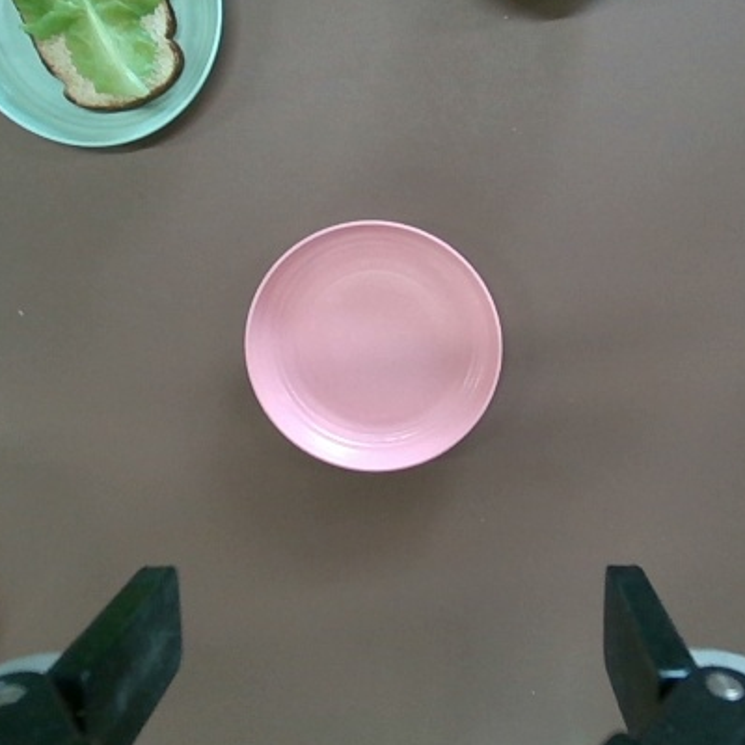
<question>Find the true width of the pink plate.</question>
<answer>0.197 metres</answer>
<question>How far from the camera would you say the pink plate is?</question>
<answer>0.578 metres</answer>
